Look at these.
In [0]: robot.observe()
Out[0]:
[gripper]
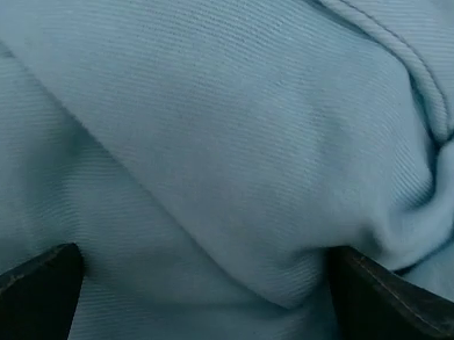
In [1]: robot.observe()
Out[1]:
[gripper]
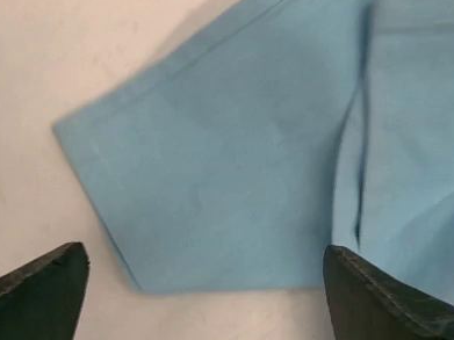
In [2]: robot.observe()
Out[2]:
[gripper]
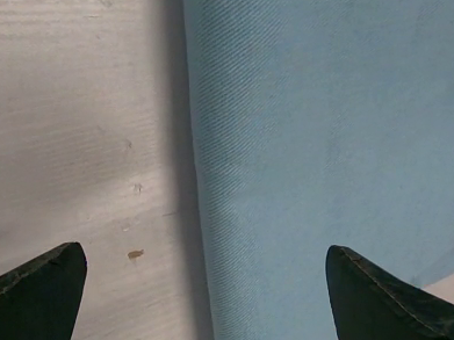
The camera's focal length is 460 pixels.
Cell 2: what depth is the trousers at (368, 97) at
Looks like 23.7 centimeters.

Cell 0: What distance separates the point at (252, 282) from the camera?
The point at (252, 282) sits about 13.5 centimeters away.

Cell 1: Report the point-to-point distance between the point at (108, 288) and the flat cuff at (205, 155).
That's roughly 11.1 centimeters.

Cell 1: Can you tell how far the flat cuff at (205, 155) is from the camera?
Roughly 30.8 centimeters from the viewpoint.

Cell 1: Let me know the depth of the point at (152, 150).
Its depth is about 30.5 centimeters.

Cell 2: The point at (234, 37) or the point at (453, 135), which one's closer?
Pretty sure it's the point at (234, 37).

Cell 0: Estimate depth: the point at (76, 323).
About 14.2 centimeters.

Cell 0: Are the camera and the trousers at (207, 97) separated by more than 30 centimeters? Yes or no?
No

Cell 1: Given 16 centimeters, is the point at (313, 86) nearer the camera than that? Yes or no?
No

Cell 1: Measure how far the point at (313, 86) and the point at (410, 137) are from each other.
Close to 6.4 centimeters.

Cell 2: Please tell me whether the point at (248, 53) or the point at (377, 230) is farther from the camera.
It's the point at (377, 230).

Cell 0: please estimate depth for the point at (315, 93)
It's roughly 12.7 centimeters from the lens.

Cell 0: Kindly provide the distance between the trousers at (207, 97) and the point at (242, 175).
~2.3 centimeters

